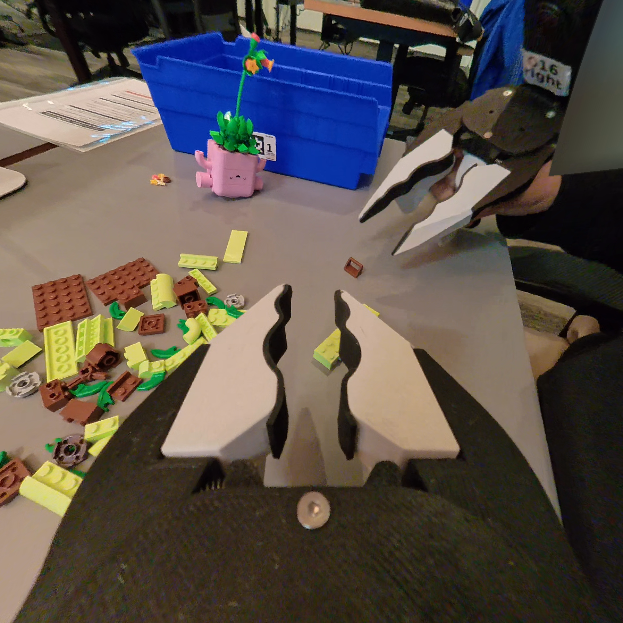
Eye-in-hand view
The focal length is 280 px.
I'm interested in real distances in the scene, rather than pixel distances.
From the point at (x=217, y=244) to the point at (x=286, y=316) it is 0.20 metres.
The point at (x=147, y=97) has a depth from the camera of 0.53 metres.
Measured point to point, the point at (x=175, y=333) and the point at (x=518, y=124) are 0.31 metres apart.
